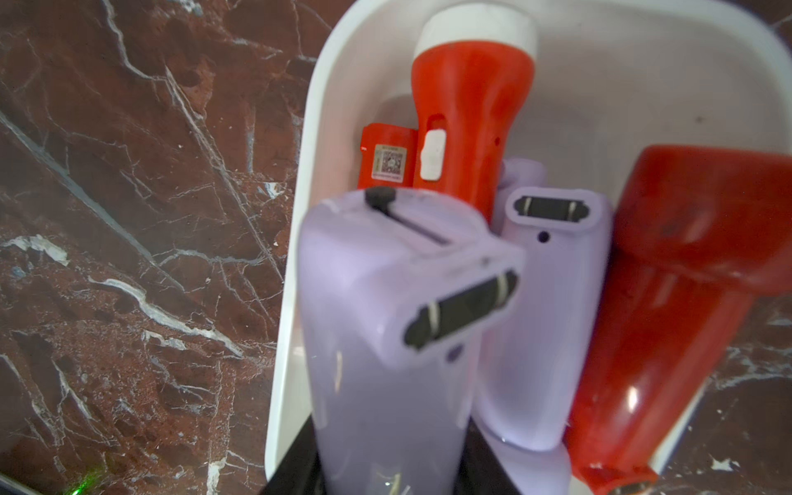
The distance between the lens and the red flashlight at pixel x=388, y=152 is 131 mm.
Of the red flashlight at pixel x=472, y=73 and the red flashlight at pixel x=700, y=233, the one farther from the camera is the red flashlight at pixel x=472, y=73.
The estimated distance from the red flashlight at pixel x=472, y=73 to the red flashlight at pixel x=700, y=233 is 81 mm.
